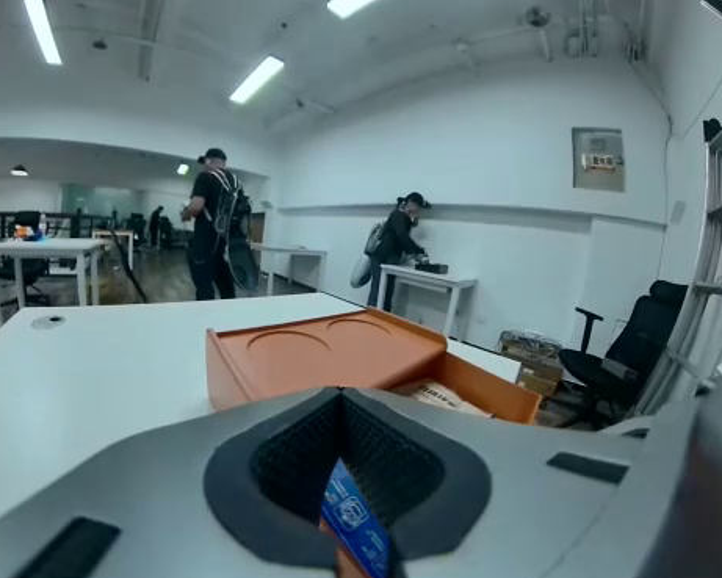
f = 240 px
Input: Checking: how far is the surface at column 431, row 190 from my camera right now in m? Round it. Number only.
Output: 2.4
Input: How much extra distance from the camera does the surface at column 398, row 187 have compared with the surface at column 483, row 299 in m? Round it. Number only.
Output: 0.4
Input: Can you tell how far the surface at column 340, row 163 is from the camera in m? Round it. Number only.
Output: 3.1
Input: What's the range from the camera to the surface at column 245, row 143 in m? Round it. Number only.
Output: 3.5
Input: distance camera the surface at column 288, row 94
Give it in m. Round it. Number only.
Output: 2.8
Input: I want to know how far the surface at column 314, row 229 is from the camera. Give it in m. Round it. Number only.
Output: 3.7
